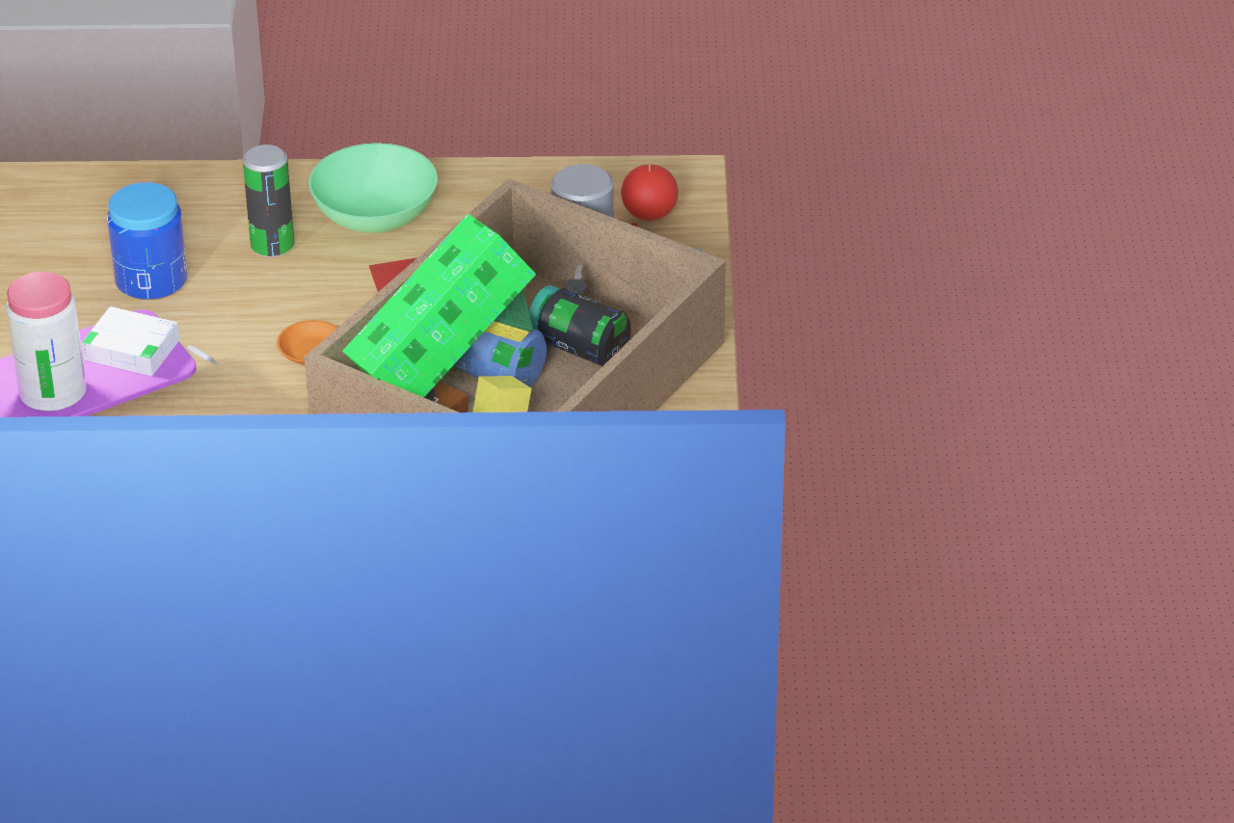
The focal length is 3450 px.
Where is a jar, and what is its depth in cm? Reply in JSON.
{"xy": [579, 324], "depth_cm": 394.6}
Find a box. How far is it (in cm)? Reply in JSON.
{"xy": [441, 309], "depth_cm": 378.4}
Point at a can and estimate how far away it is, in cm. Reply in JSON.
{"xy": [268, 200], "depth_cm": 409.5}
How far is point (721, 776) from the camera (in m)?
3.370
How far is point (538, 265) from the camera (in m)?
4.103
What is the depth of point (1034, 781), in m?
4.467
